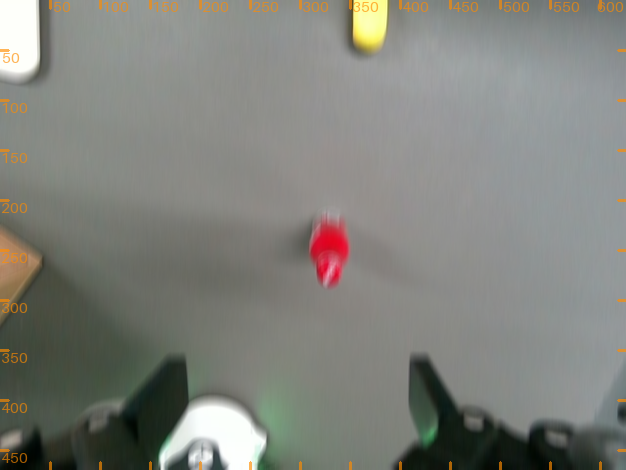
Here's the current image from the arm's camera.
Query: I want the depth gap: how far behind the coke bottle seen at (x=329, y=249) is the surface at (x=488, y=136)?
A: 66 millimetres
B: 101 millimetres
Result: B
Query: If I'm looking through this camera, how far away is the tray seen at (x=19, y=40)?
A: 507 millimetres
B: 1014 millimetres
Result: A
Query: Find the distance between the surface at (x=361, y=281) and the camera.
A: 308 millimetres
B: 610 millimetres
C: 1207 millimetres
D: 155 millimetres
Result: B
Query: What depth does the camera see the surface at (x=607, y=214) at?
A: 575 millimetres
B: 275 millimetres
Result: A
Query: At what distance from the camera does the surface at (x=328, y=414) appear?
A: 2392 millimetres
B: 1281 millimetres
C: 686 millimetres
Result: C
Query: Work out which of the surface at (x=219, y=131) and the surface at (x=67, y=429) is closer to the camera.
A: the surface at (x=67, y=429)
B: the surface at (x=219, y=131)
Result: B
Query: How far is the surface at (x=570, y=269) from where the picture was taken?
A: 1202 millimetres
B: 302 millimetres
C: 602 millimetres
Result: C
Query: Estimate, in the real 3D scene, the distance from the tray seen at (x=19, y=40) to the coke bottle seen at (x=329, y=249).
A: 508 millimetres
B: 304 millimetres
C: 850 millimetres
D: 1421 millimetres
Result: A
